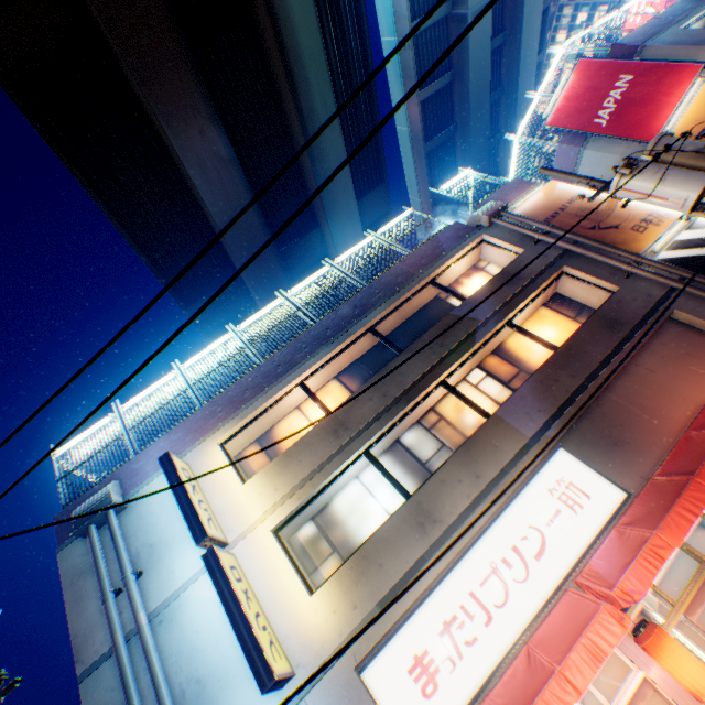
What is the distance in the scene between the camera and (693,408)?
26.1ft

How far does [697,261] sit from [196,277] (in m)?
23.0

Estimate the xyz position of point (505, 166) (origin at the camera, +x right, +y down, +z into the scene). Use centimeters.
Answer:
(1412, -1718, 3262)

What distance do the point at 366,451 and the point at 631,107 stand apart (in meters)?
16.5

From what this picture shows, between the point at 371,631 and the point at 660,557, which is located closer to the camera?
the point at 660,557

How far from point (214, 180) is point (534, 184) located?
49.4 ft

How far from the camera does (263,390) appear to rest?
10461 millimetres

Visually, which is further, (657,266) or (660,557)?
(657,266)

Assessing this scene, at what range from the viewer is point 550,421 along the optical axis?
816cm

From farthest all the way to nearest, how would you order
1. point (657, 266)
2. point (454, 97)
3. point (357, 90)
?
point (454, 97), point (657, 266), point (357, 90)

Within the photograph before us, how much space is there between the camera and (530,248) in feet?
38.8

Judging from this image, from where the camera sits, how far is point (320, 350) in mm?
10930

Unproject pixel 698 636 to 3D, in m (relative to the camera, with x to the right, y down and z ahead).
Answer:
(6.77, 5.54, 6.89)

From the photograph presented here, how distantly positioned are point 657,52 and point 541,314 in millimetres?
11529

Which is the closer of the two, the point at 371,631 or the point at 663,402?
the point at 371,631

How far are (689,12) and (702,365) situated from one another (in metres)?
16.7

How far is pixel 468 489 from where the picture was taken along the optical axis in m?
7.62

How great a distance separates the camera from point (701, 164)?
7754mm

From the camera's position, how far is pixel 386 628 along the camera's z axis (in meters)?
6.46

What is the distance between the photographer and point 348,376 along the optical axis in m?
11.4

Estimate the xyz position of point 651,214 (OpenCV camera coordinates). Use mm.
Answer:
(9638, -4455, 11359)

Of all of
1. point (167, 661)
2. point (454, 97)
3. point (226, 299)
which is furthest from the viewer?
point (454, 97)

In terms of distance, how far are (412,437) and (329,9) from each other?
22865 millimetres
